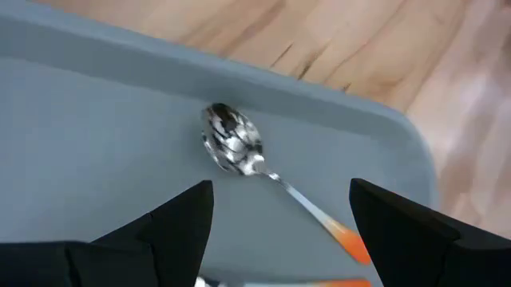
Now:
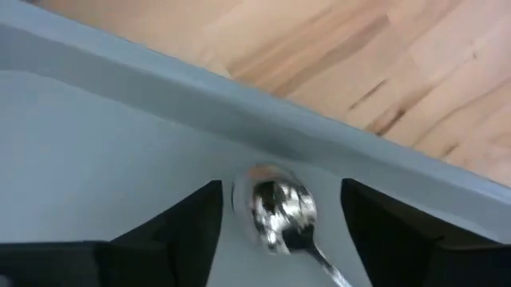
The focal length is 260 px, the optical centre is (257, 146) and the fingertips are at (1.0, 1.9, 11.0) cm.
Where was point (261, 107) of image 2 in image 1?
[210, 63]
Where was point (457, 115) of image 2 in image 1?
[345, 64]
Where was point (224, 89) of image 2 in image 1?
[182, 54]
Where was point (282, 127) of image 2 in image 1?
[228, 78]
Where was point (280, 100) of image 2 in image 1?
[223, 57]
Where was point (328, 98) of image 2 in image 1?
[254, 60]
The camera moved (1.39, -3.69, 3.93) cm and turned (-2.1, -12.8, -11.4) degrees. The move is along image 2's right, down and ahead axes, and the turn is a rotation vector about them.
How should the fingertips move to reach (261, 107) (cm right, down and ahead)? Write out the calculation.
In image 1: (210, 63)
Lens distortion: small
Without the rotation = (210, 63) rotated by (2.1, 12.8, 11.4) degrees = (286, 51)
Parallax in y = 51 − 107 = -56 px
Pixels from centre = 51 − 146 = -95 px
Depth = (focal length × move down − pixels from centre × move ahead) ÷ parallax = (260 × (-3.69) − (-95) × 3.93) ÷ (-56) = (-959.4 − (-373.35)) ÷ (-56) = -586.05 ÷ (-56) = 10.5 cm
Right of the camera = (x − centre x) × depth ÷ focal length = (261 − 257) × 10.5 ÷ 260 = 0.2 cm
Down from the camera = (y − centre y) × depth ÷ focal length = (107 − 146) × 10.5 ÷ 260 = -1.6 cm
From the fingertips = (right, down, depth) − fingertips = (0.2, -1.6, 10.5) − (1.0, 1.9, 11.0) = (-0.8, -3.5, -0.5) cm
Between the fingers? no
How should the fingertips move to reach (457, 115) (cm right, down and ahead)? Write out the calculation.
In image 1: (345, 64)
Lens distortion: small
Without the rotation = (345, 64) rotated by (2.1, 12.8, 11.4) degrees = (436, 71)
Parallax in y = 71 − 115 = -44 px
Pixels from centre = 71 − 146 = -75 px
Depth = (focal length × move down − pixels from centre × move ahead) ÷ parallax = (260 × (-3.69) − (-75) × 3.93) ÷ (-44) = (-959.4 − (-294.75)) ÷ (-44) = -664.65 ÷ (-44) = 15.1 cm
Right of the camera ≈ 11.8 cm
Down from the camera ≈ -1.8 cm
From the fingertips = (right, down, depth) − fingertips = (11.8, -1.8, 15.1) − (1.0, 1.9, 11.0) = (10.8, -3.7, 4.1) cm
Between the fingers? no
